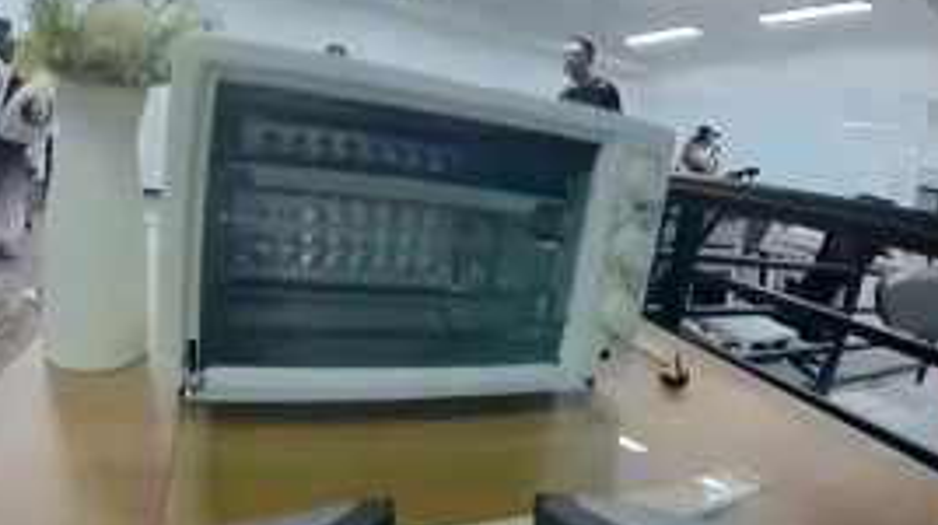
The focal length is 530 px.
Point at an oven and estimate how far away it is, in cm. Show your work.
Location: (390, 281)
Edge pixels: (374, 404), (429, 80)
Span in pixels = √((429 − 374)² + (404 − 80)²) = 329 px
True span ≈ 25.5 cm
Distance from the camera = focal length × true span ÷ span in pixels = 530 × 25.5 ÷ 329 = 41.1 cm
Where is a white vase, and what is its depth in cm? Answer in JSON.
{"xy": [96, 250], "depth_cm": 37.1}
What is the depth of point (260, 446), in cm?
34.0
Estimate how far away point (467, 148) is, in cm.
42.2
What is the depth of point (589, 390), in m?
0.519
